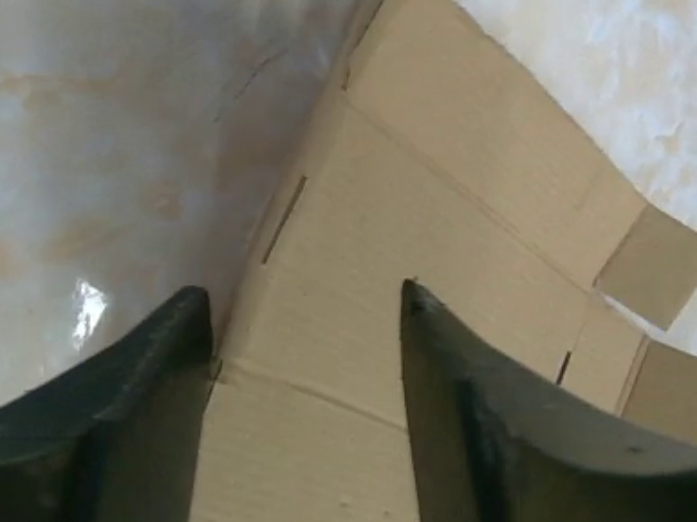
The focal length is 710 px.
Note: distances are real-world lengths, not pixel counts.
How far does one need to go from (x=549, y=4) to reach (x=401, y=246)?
0.119 meters

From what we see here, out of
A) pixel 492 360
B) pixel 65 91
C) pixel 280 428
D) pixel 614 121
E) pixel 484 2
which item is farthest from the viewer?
pixel 614 121

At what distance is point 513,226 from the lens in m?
0.290

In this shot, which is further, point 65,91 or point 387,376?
point 387,376

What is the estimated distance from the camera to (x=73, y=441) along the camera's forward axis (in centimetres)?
7.1

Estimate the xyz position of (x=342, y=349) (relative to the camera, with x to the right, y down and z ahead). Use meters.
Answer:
(-0.003, 0.030, 0.243)

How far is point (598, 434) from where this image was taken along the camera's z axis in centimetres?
7.6

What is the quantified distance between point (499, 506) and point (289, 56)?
0.158 m

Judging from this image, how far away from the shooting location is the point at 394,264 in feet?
0.826

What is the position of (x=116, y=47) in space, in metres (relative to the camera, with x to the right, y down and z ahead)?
(-0.060, -0.055, 0.174)

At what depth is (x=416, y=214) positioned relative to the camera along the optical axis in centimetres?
25.4

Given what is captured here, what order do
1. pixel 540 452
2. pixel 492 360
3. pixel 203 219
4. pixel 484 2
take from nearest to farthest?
1. pixel 540 452
2. pixel 492 360
3. pixel 203 219
4. pixel 484 2

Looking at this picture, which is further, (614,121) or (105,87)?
(614,121)

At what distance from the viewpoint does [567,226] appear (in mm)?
314

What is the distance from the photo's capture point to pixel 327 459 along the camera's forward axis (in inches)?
9.76

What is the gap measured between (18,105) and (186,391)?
0.084 meters

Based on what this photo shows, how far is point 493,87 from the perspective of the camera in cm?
26.8

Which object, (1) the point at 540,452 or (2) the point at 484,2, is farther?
(2) the point at 484,2

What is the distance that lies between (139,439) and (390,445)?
181 mm

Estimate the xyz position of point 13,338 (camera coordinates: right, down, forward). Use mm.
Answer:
(-84, 20, 172)

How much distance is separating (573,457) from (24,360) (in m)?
0.150

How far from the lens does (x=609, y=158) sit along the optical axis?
1.073 ft

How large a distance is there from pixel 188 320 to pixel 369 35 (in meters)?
0.131
